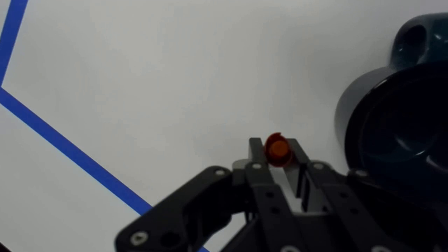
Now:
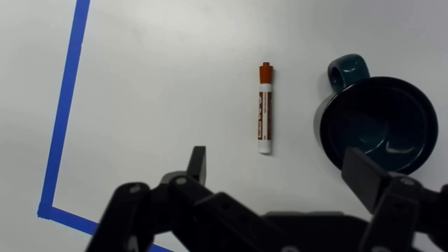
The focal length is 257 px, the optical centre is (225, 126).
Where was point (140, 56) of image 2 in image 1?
out of view
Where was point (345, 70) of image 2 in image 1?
[437, 36]
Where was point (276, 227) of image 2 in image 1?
on the gripper
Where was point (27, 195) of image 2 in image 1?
out of view
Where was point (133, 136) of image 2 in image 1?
[108, 32]
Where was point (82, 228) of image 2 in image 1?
[29, 121]
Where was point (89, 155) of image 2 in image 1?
[49, 38]
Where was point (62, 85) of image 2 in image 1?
out of view
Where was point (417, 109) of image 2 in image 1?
out of view
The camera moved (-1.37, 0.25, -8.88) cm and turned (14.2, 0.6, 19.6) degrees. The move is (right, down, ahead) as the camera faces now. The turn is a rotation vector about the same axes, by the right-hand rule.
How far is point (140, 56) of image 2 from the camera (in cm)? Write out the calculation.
In image 1: out of view, so can't triangulate
Depth by eye ≈ 38.8 cm
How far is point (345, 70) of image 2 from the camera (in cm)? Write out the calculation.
In image 1: (437, 36)
Lens distortion: small
Without the rotation = (437, 36) rotated by (-14.2, -0.6, -19.6) degrees = (387, 44)
Disparity in x = 387 − 345 = 42 px
Pixels from centre = 387 − 225 = 162 px
Depth = (focal length × move right − pixels from centre × move ahead) ÷ disparity = (257 × (-1.37) − 162 × (-8.88)) ÷ 42 = (-352.09 − (-1438.56)) ÷ 42 = 1086.47 ÷ 42 = 25.9 cm
